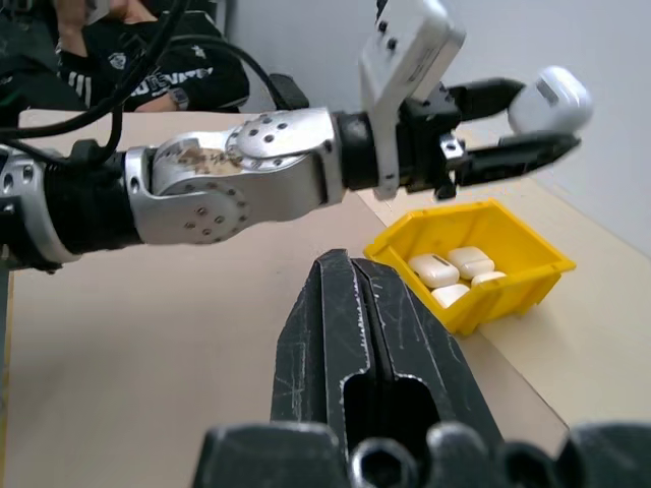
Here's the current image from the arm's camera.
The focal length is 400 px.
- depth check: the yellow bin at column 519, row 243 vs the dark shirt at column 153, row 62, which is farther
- The yellow bin sits farther back.
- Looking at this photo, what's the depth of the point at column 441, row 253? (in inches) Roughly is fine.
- It's roughly 18 inches from the lens.
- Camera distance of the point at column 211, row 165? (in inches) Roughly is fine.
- I'd say 9 inches.
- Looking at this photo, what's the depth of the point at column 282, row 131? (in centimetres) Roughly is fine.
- About 23 centimetres.
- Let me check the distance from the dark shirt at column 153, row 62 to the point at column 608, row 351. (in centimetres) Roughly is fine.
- About 48 centimetres, straight-line.
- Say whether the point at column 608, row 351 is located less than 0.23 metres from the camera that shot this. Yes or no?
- No
